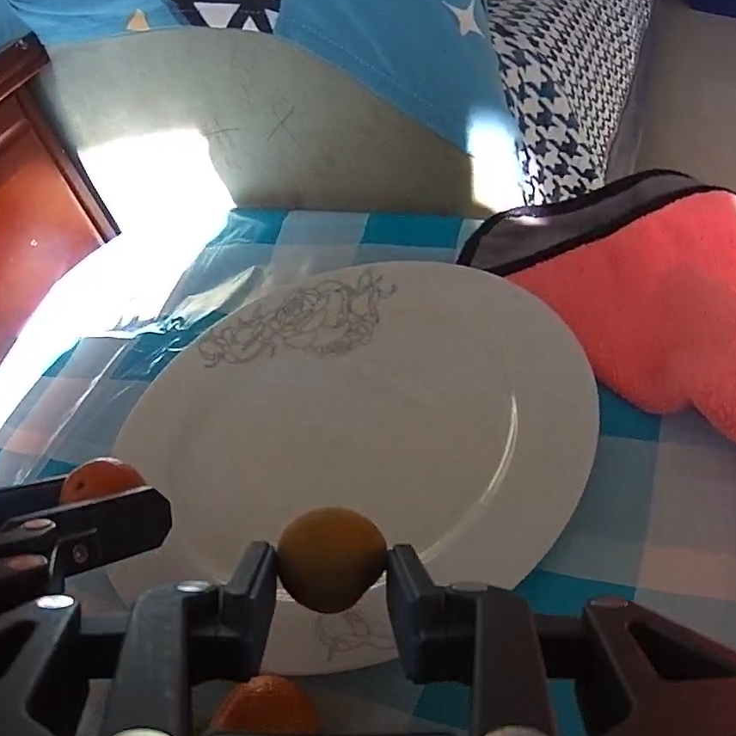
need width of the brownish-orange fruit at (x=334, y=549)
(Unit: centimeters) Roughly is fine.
2 cm
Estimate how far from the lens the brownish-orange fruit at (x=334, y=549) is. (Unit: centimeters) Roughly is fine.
14 cm
